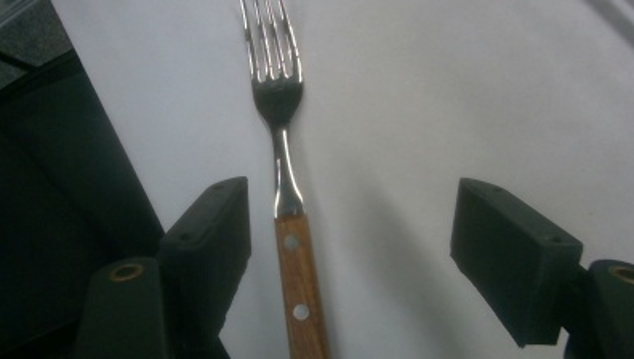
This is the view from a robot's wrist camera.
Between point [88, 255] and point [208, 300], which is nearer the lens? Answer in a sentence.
Point [208, 300] is closest.
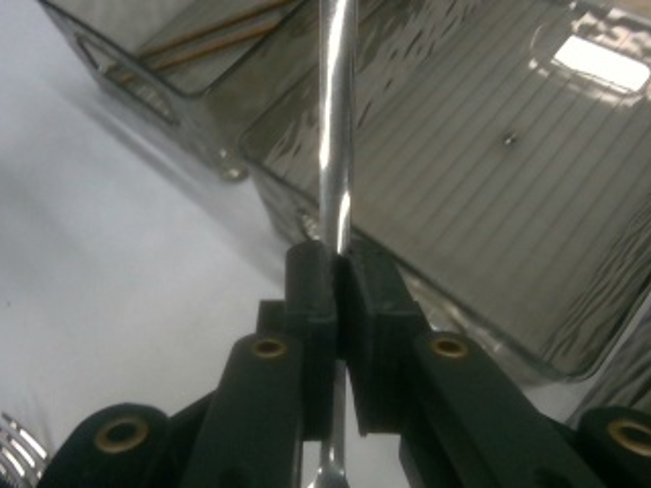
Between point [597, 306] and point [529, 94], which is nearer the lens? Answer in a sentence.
Point [597, 306] is closest.
